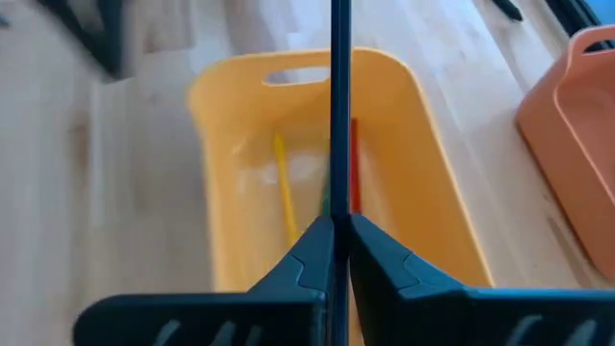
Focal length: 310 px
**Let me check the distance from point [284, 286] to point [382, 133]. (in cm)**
20.8 centimeters.

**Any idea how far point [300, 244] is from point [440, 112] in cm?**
25.3 centimeters.

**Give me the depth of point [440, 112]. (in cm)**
28.8 centimeters.

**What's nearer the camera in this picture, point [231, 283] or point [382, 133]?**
Point [231, 283].

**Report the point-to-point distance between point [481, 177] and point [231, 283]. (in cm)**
22.1 centimeters.

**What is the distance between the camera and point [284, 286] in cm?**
6.0 centimeters.

